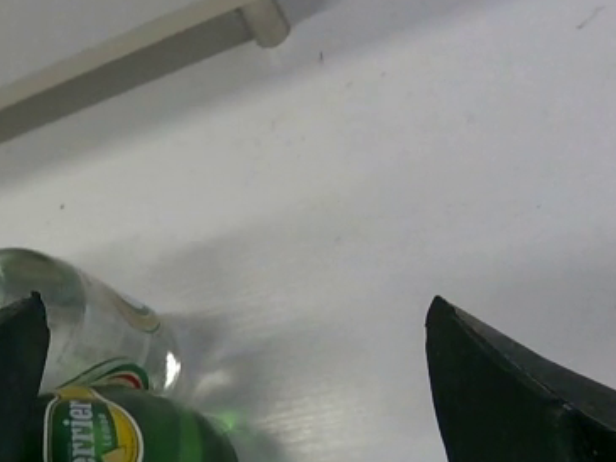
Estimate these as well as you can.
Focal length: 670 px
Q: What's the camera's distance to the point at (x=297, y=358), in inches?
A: Approx. 13.5 in
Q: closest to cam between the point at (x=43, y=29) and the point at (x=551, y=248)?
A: The point at (x=551, y=248)
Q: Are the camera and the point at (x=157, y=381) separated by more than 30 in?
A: No
